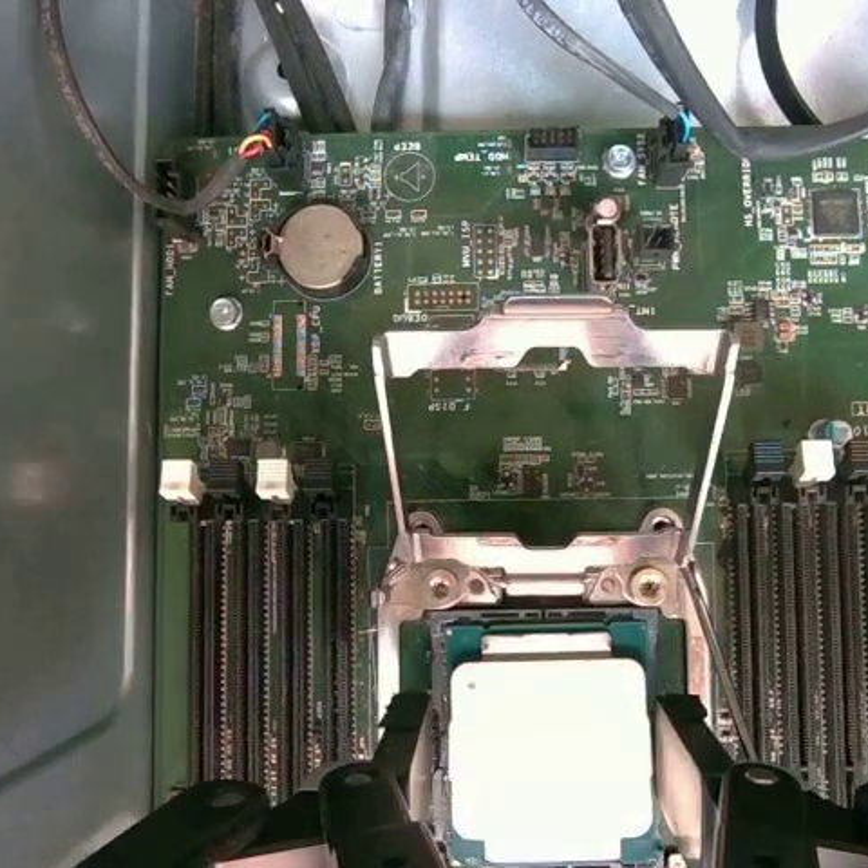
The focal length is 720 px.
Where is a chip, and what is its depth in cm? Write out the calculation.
Pixel: (836, 208)
Edges: (811, 214), (859, 214)
Apparent span = 859 - 811 = 48 px
Physical span ≈ 1.2 cm
Depth = focal length × physical span / apparent span = 720 × 1.2 / 48 = 18.0 cm
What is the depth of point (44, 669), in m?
0.131
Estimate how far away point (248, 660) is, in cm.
16.3
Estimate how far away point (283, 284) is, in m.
0.171
